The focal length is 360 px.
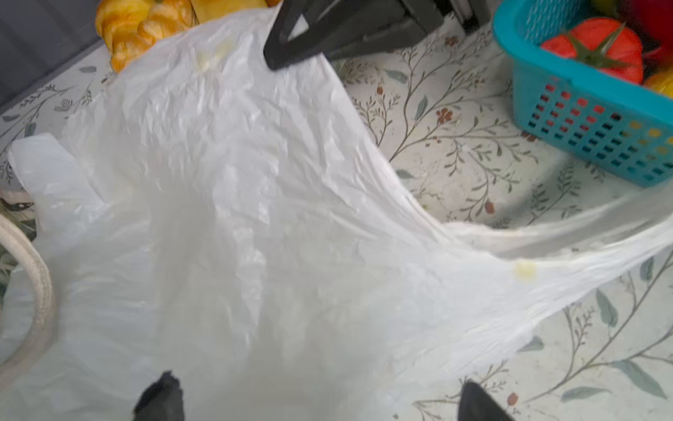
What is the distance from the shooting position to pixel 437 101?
348 millimetres

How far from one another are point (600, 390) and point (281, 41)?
0.282 metres

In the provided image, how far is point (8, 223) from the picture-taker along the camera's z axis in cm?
23.4

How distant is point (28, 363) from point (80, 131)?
17.5 cm

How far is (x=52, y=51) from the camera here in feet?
1.521

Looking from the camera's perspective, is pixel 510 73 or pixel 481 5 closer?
pixel 481 5

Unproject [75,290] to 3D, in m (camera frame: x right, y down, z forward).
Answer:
(-0.183, 0.052, 0.242)

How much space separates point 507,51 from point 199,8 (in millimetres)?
314

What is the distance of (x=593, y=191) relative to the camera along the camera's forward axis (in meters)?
0.295

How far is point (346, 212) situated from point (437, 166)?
0.568 feet

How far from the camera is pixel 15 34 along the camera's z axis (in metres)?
0.425

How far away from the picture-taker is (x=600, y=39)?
266 mm

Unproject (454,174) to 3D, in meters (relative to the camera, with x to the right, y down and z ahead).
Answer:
(0.102, -0.030, 0.316)

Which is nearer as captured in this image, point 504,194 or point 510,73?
point 504,194

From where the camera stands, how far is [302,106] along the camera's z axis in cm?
18.2

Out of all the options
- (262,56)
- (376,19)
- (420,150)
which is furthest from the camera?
(420,150)

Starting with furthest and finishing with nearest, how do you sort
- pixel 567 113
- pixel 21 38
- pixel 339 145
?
pixel 21 38, pixel 567 113, pixel 339 145

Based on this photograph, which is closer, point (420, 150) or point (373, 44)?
point (373, 44)

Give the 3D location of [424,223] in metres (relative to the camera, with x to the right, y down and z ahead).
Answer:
(0.037, 0.005, 0.155)

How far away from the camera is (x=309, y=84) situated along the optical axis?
179 mm

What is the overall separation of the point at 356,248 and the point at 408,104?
22.0 centimetres

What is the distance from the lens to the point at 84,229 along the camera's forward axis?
27.0 cm
